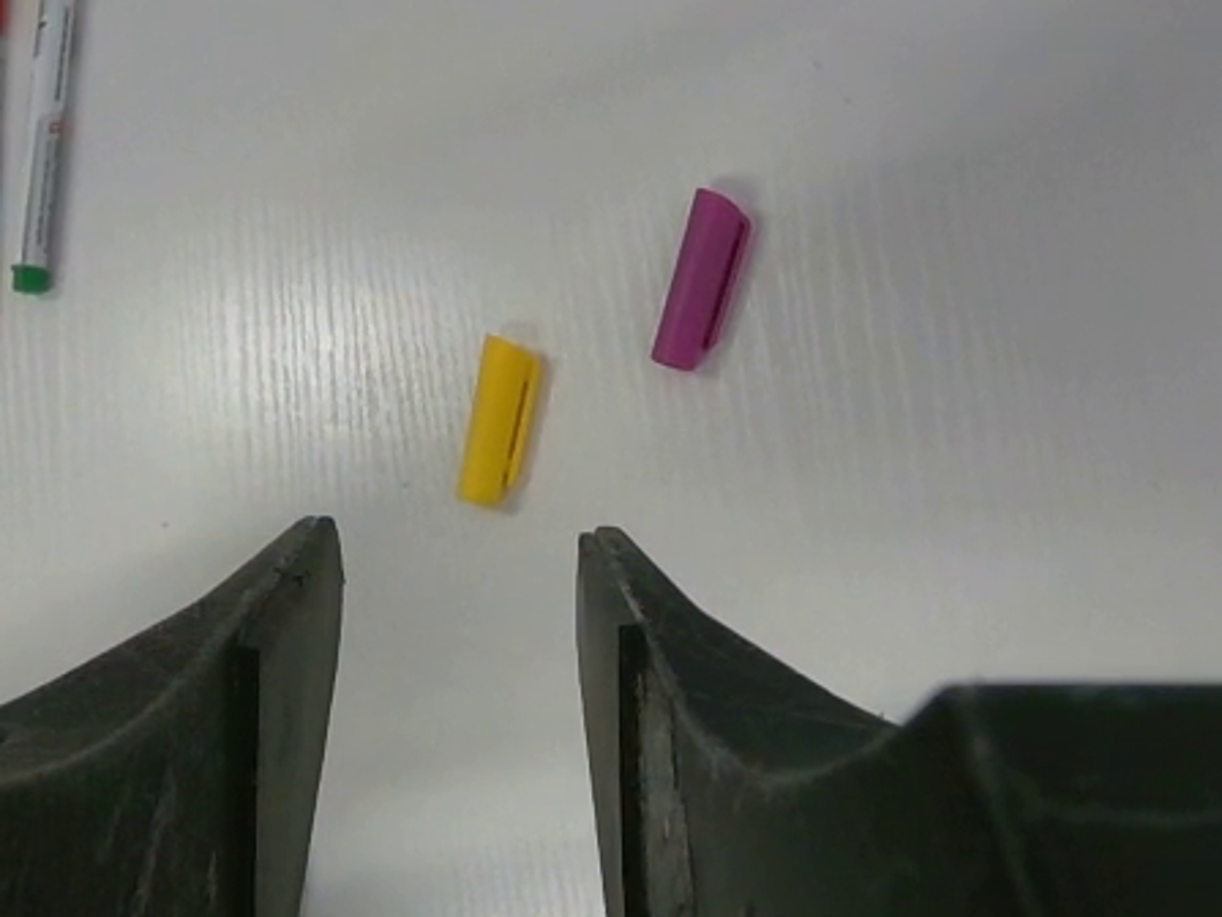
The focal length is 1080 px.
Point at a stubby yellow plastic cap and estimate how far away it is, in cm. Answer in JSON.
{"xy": [500, 421], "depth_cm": 26.5}
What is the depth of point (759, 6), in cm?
26.0
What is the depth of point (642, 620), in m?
0.102
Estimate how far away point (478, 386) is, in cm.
26.9
